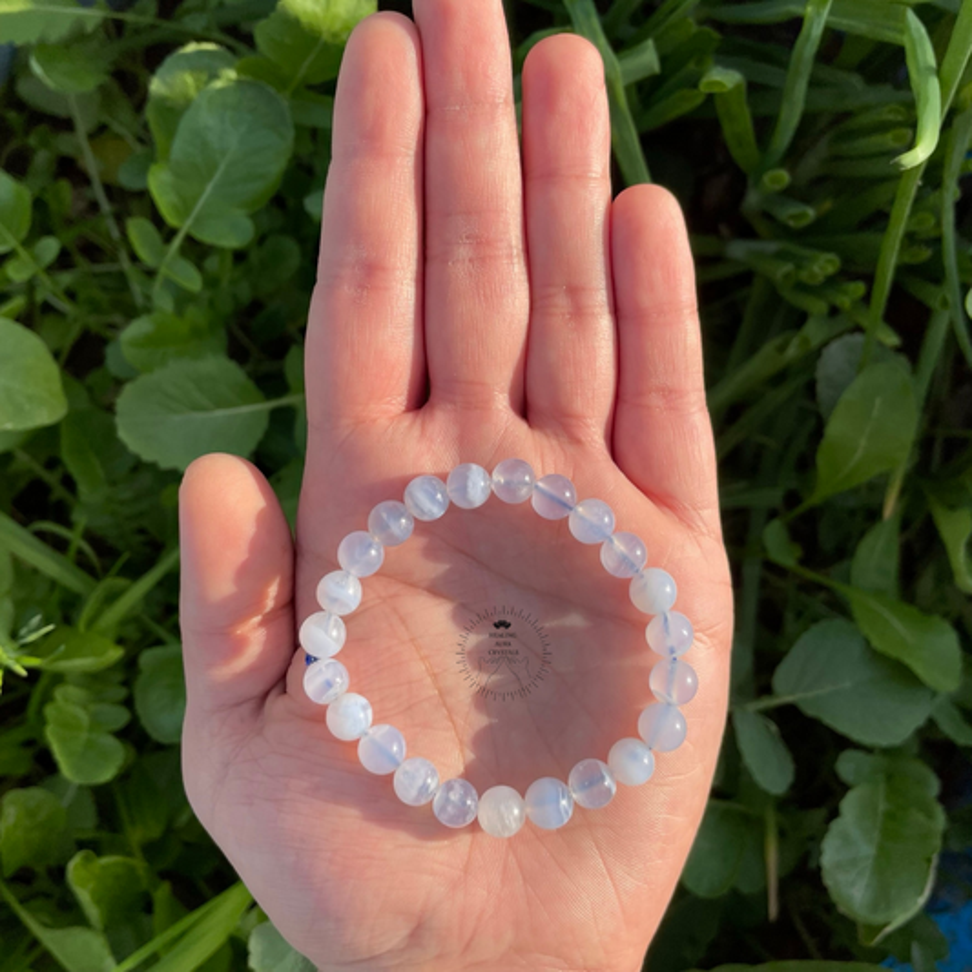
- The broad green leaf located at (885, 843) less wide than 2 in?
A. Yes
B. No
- A
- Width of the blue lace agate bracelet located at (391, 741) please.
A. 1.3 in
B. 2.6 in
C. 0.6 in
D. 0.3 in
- B
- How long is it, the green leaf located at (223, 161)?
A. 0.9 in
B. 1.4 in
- B
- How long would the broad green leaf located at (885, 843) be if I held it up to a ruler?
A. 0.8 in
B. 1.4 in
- B
